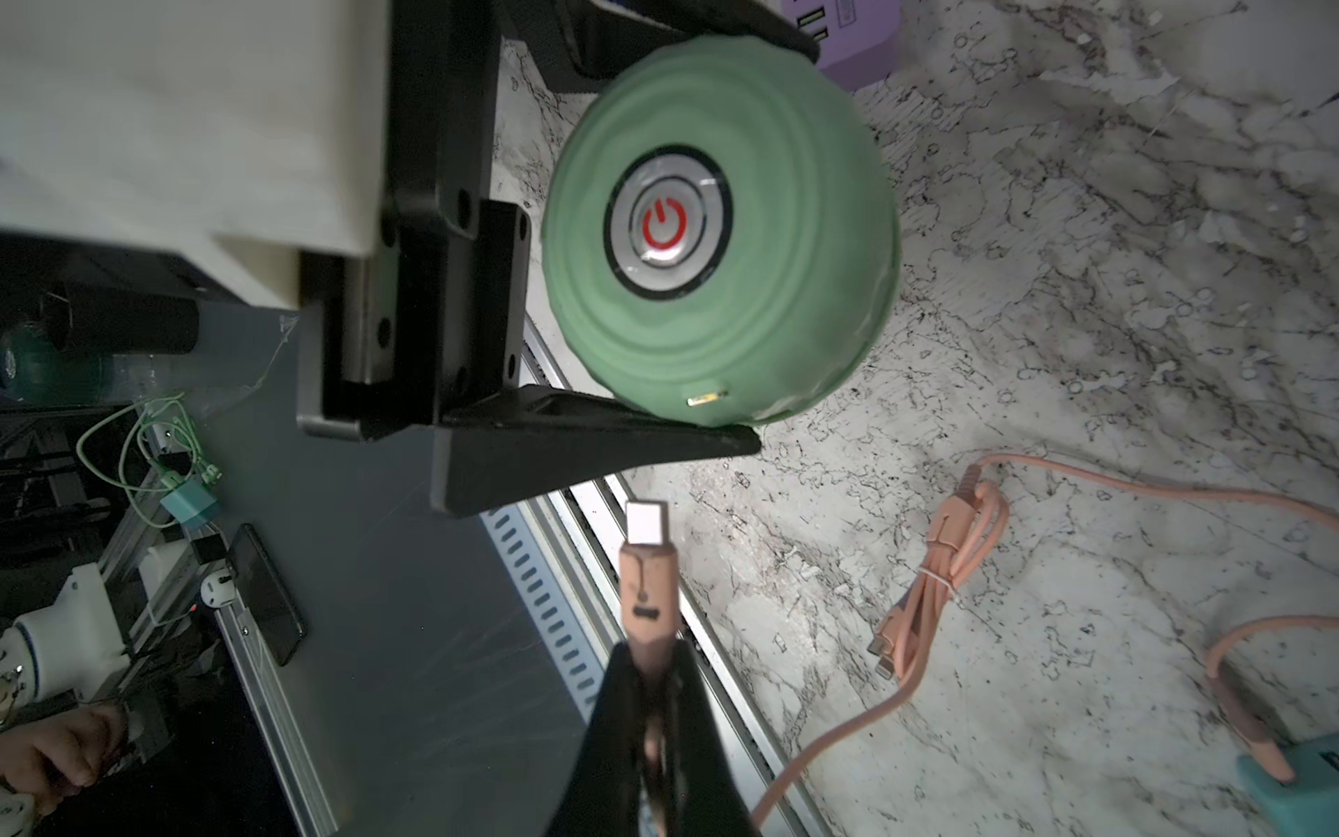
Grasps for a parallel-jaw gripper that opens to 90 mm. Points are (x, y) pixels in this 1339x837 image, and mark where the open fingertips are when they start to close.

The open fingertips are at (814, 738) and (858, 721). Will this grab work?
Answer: No

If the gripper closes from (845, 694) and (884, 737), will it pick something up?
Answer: Yes

